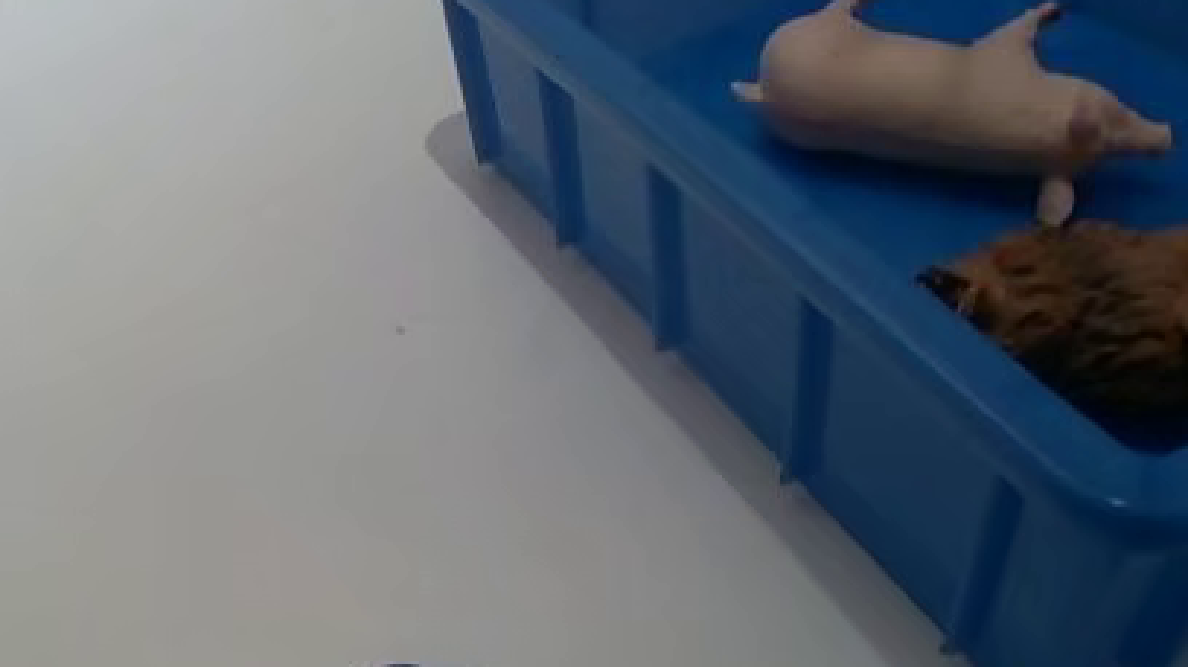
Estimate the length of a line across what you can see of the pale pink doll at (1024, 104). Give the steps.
Real size ~ 9.1 cm
Edge pixels: (777, 27), (1166, 149)
Size in the image = sqrt((1166 - 777)**2 + (149 - 27)**2) = 408 px
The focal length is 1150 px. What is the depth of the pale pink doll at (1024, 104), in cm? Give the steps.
Distance from the camera = focal length * real size / size in the image = 1150 * 9.1 / 408 = 25.6 cm
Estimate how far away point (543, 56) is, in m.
0.228
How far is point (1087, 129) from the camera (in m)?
0.250
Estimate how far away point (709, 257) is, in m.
0.223
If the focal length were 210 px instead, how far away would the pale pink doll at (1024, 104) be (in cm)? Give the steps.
Distance from the camera = focal length * real size / size in the image = 210 * 9.1 / 408 = 4.7 cm
